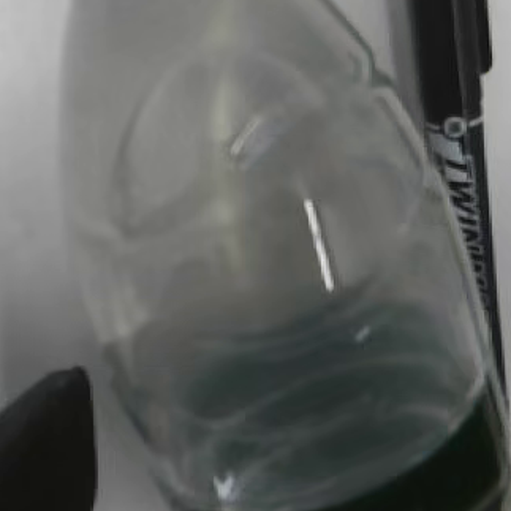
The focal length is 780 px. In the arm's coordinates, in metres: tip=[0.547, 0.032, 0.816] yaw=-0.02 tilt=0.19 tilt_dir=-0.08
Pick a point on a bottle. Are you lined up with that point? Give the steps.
Bottle: pixel (181, 67)
Where the gripper would land: (313, 450)
Error right in the picture ≈ -0.016 m
Error up in the picture ≈ 0.053 m
Picture right, in the arm's axes = (cos(yaw), sin(yaw)) = (cos(-0.02), sin(-0.02)) = (1.000, -0.020)
Picture up, in the arm's axes = (-sin(yaw), cos(yaw)) = (0.020, 1.000)
Move = error right · picture right + error up · picture up = -0.016 · (1.000, -0.020) + 0.053 · (0.020, 1.000) = (-0.015, 0.053) m
Goal = tip + move = (0.547, 0.032) + (-0.015, 0.053) = (0.532, 0.085) m
Distance to move = √((-0.015)² + 0.053²) = 0.055 m
Lined up (within 0.02 m)? 0.055 ≥ 0.02, so no
